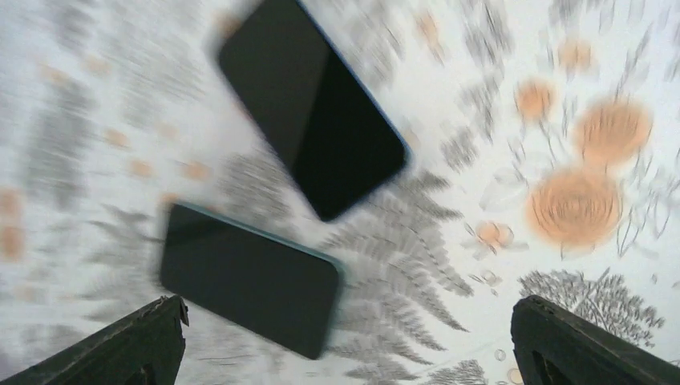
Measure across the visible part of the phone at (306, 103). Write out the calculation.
Real size ≈ 6.9 cm
Edges: (263, 135), (351, 72)
Size in pixels = √((351 − 263)² + (135 − 72)²) = 108 px
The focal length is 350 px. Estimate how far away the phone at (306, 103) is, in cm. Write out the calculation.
Distance = focal length × real size ÷ size in pixels = 350 × 6.9 ÷ 108 = 22.4 cm
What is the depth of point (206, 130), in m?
0.250
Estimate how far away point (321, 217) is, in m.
0.217
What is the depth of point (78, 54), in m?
0.291
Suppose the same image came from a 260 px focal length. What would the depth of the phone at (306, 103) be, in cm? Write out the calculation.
Distance = focal length × real size ÷ size in pixels = 260 × 6.9 ÷ 108 = 16.6 cm
